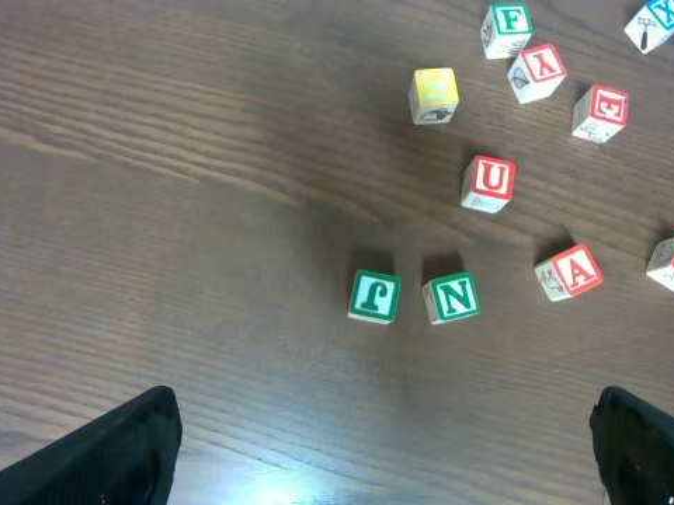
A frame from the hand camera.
The yellow-topped cube @ (433, 96): how wide in centimetres? Digits only.

3.6

Looking at the picture, what's the actual width of the block @ (567, 274) in centimetres? Digits only.

4.0

